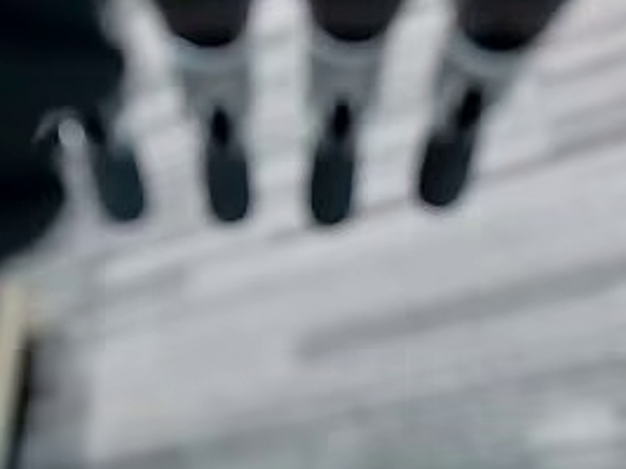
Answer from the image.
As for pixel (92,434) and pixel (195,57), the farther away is pixel (92,434).
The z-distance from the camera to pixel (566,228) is 54.5 centimetres.
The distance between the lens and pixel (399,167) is 64.6 centimetres.
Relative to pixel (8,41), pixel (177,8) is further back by 2.4 centimetres.
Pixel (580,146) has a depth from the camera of 59.2 centimetres.
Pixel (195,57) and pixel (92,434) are 53.0 centimetres apart.
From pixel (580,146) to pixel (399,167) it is 14.3 centimetres.
